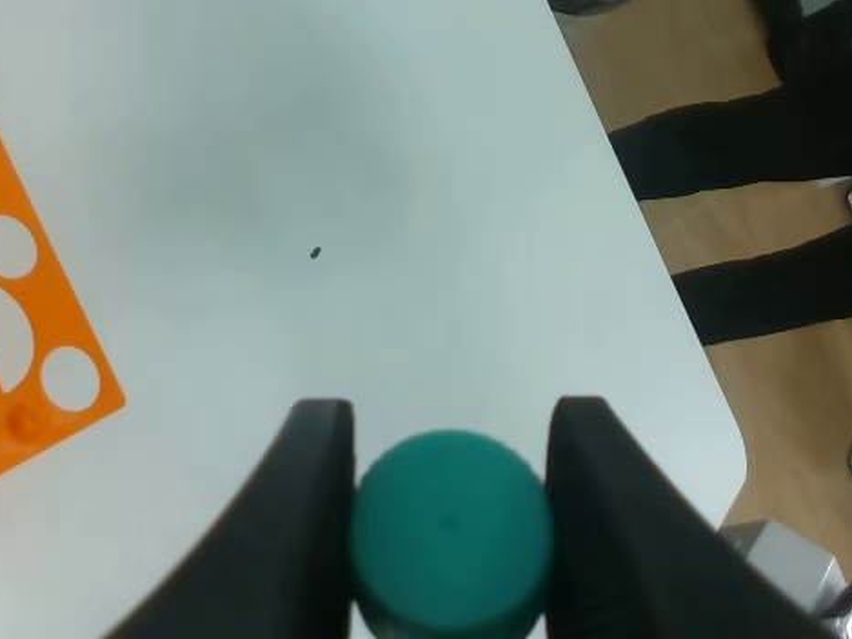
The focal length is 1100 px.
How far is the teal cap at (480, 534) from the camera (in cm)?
10.4
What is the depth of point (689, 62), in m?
3.003
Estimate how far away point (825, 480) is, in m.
2.774
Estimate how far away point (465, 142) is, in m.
0.553
